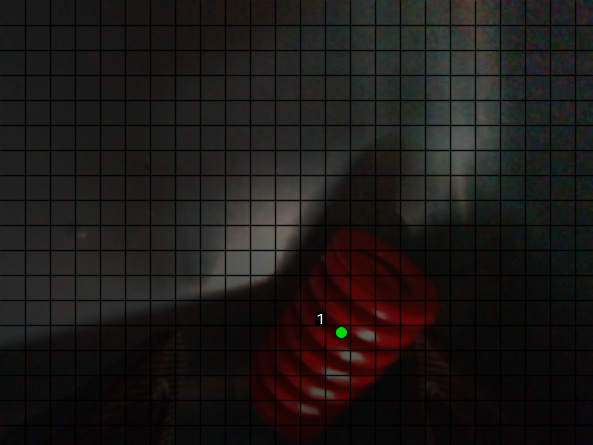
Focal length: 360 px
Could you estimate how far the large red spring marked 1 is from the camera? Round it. Around 3 inches
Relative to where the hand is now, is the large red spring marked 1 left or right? Right
